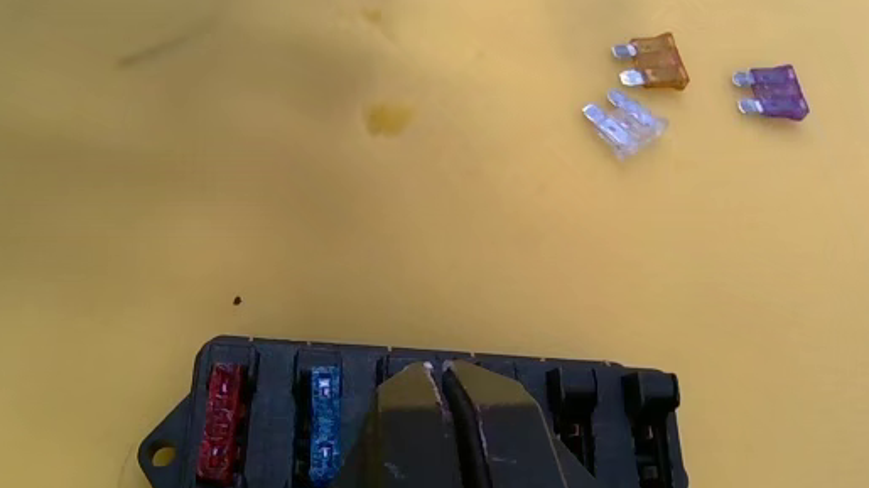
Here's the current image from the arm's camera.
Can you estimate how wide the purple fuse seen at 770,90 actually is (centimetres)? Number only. 1.8
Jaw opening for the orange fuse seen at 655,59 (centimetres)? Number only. 1.7
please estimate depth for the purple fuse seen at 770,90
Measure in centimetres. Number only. 19.5
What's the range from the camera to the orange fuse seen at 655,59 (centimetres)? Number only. 19.2
